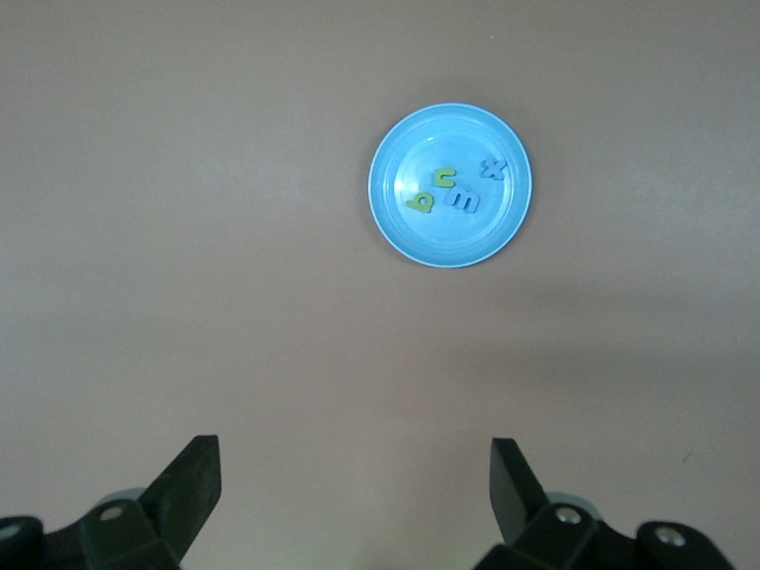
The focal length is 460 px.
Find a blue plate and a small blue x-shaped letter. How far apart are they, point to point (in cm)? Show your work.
Blue plate: pixel (449, 172), depth ≈ 58.0 cm
Small blue x-shaped letter: pixel (494, 166), depth ≈ 57.3 cm
Gap in the image plane ≈ 5.6 cm
Depth gap = 58.0 − 57.3 = 0.7 cm
Total distance = √(gap in the image plane² + depth gap²) = √(5.6² + 0.7²) = 5.6 cm
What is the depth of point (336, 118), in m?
0.591
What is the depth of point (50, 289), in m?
0.662
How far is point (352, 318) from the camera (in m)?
0.626
